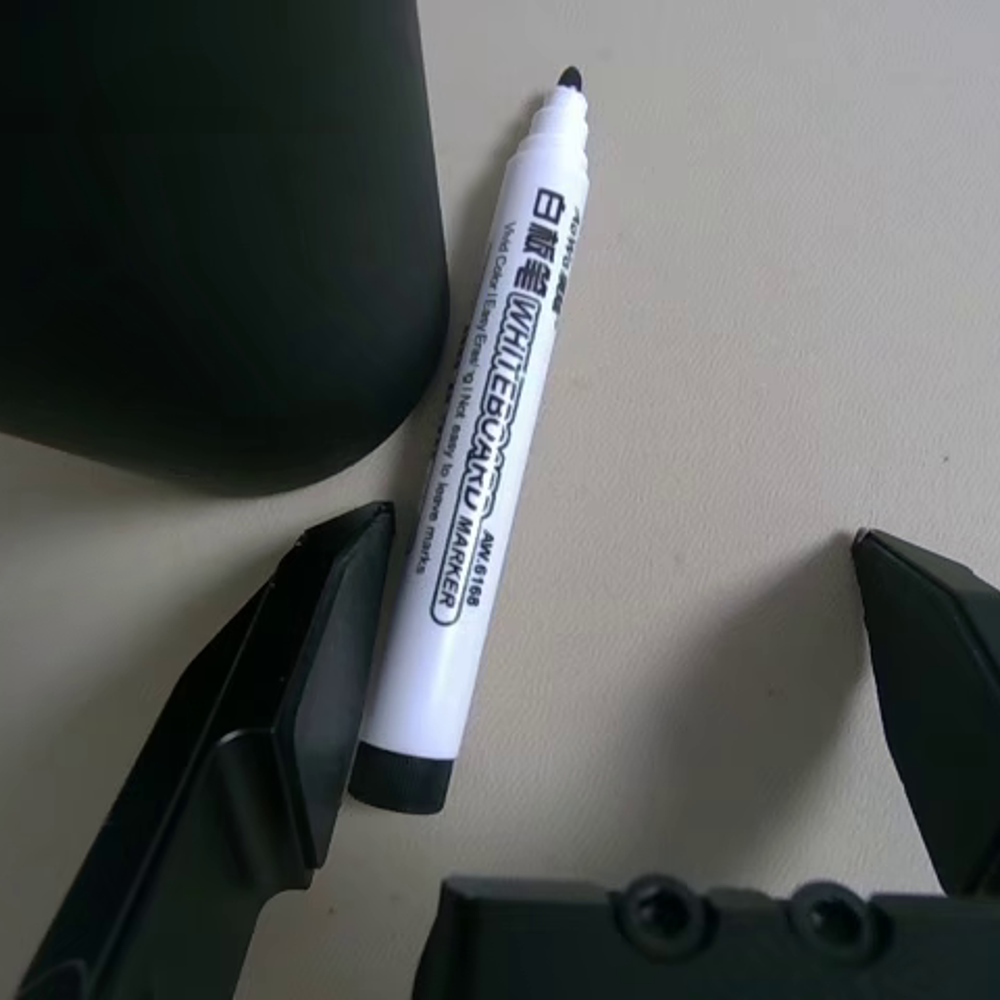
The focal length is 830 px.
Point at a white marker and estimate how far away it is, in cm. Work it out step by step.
Position in the image: (471, 446)
Edges: (393, 809), (578, 71)
Apparent size = sqrt((578 - 393)^2 + (809 - 71)^2) = 761 px
Real size: about 12.5 cm
Depth = focal length * real size / apparent size = 830 * 12.5 / 761 = 13.6 cm
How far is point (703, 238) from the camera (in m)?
0.142
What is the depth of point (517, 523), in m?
0.133
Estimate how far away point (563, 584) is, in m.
0.129
